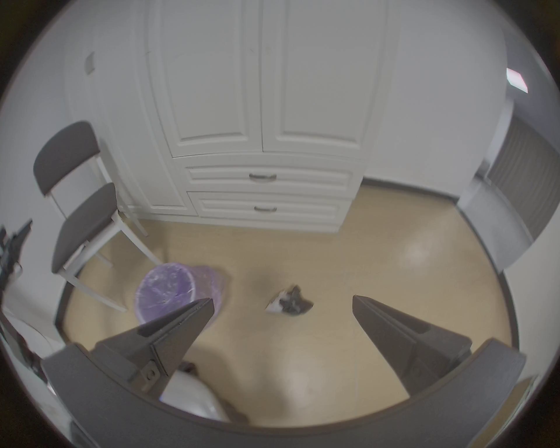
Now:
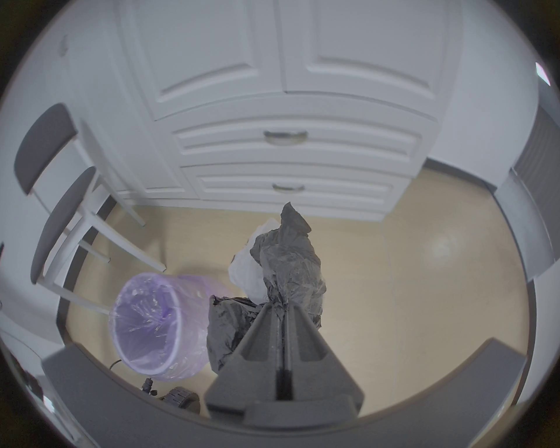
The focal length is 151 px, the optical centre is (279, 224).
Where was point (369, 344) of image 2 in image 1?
[328, 321]
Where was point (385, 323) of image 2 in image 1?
[340, 306]
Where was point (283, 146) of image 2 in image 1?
[261, 182]
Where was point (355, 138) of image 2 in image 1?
[306, 177]
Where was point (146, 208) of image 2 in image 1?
[148, 221]
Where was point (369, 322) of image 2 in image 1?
[327, 304]
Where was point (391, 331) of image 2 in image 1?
[345, 312]
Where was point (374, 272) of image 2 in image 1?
[330, 269]
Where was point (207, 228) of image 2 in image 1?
[203, 239]
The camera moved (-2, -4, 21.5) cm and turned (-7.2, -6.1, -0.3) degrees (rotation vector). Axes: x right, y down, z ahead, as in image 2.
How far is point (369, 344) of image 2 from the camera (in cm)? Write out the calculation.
Same point in image 1: (328, 321)
Lens distortion: too large to triangulate
Depth ≈ 34.7 cm
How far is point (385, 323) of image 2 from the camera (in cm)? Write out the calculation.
Same point in image 1: (340, 306)
Lens distortion: too large to triangulate
Depth ≈ 37.3 cm
